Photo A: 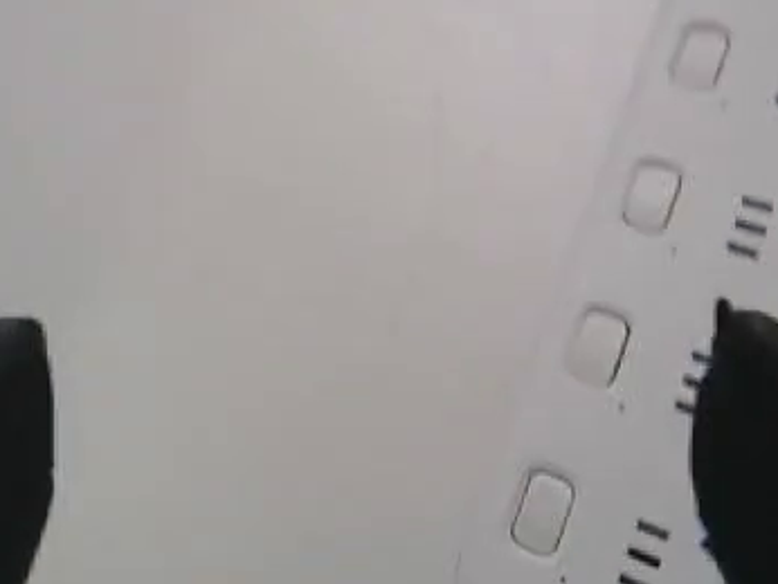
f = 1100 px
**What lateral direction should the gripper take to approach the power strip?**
right

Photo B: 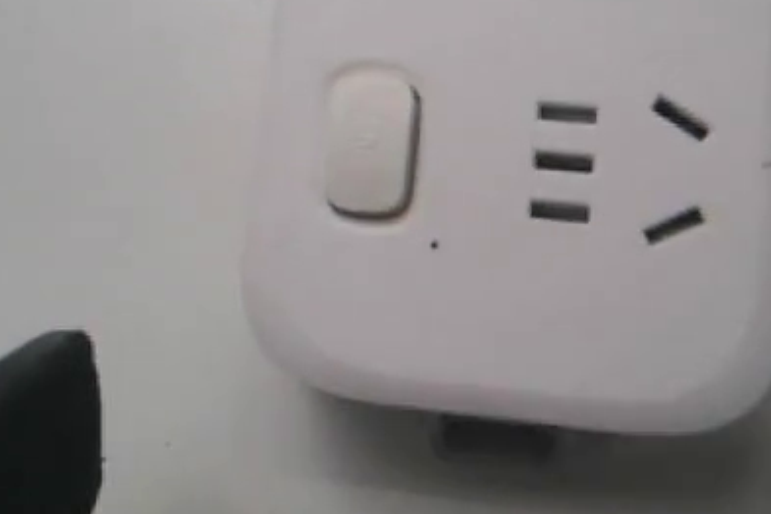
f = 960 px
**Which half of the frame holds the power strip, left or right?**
right

